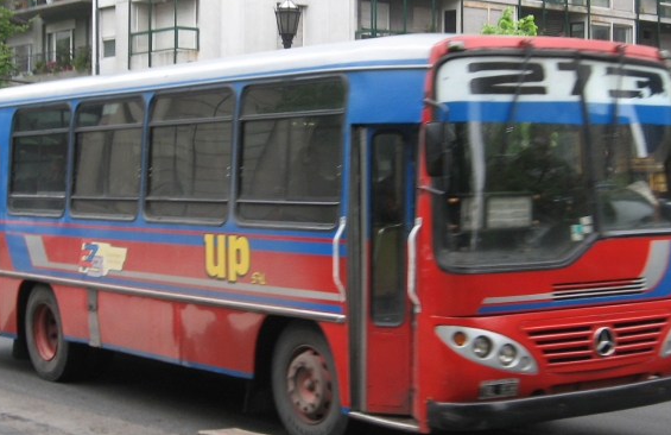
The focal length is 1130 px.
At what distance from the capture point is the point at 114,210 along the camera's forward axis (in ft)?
34.0

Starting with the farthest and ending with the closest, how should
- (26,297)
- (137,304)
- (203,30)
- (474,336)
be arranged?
1. (203,30)
2. (26,297)
3. (137,304)
4. (474,336)

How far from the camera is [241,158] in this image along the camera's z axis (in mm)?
8833

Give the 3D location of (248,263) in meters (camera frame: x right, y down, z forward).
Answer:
(-0.66, 0.35, 8.65)

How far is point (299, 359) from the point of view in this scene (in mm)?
8260

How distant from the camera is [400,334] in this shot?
24.1ft

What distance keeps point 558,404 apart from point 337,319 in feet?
5.24

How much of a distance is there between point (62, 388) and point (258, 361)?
132 inches

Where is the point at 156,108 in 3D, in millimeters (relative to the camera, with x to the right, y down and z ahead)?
(-1567, -949, 9867)

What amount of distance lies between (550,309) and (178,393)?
4790mm

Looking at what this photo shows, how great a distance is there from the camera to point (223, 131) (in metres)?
9.05

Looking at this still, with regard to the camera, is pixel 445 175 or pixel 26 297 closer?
pixel 445 175

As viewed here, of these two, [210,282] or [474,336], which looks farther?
[210,282]

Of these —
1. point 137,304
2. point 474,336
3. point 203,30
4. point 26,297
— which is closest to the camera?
point 474,336

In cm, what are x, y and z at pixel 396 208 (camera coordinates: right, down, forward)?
(40, -6, 744)

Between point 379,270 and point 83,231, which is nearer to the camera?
point 379,270

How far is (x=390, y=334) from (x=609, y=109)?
215 centimetres

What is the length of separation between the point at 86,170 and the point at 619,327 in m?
5.59

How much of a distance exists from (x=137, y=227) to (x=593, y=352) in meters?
4.40

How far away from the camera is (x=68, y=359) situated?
37.1 feet

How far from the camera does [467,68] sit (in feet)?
23.7

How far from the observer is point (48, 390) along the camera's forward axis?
36.4 feet

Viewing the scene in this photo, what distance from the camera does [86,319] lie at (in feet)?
35.6
